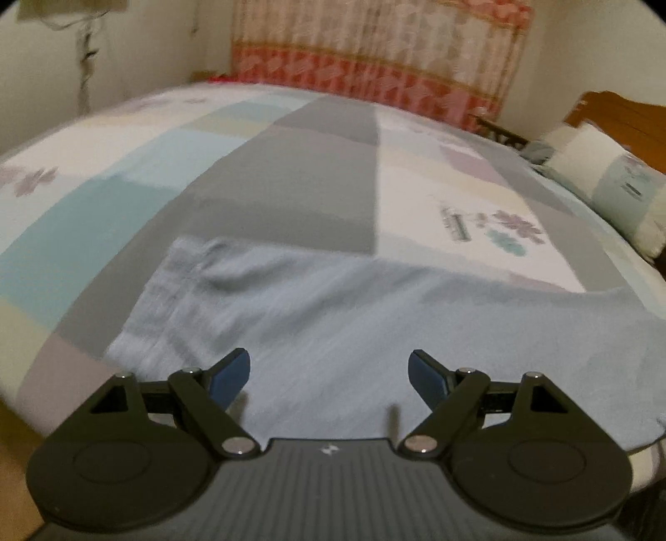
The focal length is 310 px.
Q: Depth of the point at (272, 70) from the viewer? Tell me briefly.
A: 80.7 inches, roughly.
Q: Which is further off, the point at (406, 43) or the point at (80, 355)? Answer in a sentence.
A: I think the point at (406, 43).
Q: Camera-to-point at (366, 237) range? Tell me briefly.
A: Around 12.3 inches.
Q: Compute the norm of the vector from the point at (219, 256) to the point at (309, 500). Answer in a sentence.
A: It comes to 7.7 inches.
Q: What's farther from the viewpoint: the point at (219, 256) or the point at (309, 500)? Answer in a sentence.
A: It's the point at (219, 256).
Q: What distance separates the point at (135, 396) from the camera? Tell me briefly.
A: 2.8 inches from the camera.
Q: Distance of the point at (135, 396) relative to the point at (272, 70)? Answer in a sentence.
A: I'd say 104.5 inches.
